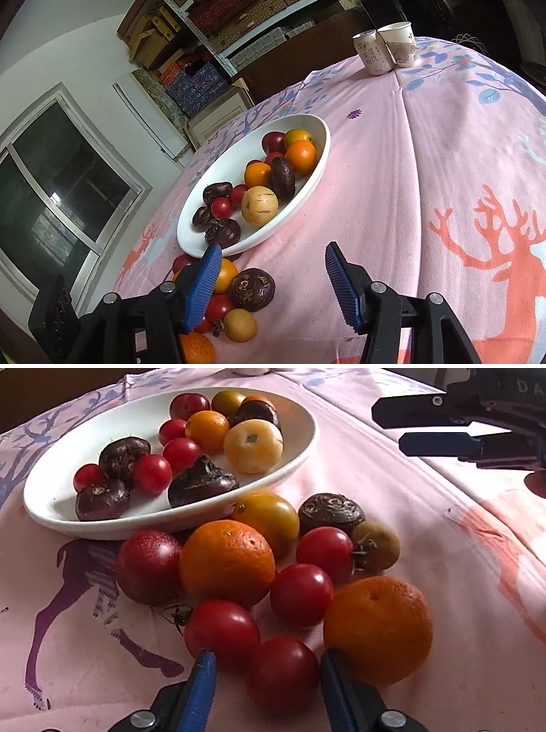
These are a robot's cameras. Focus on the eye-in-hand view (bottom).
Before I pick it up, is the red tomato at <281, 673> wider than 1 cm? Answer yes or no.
yes

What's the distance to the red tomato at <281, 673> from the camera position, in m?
It's about 0.114 m away.

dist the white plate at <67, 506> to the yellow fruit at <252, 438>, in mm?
Looks like 158 mm.

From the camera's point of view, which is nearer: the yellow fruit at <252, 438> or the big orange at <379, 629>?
It's the big orange.

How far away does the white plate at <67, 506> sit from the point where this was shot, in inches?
The depth is 8.8 in.

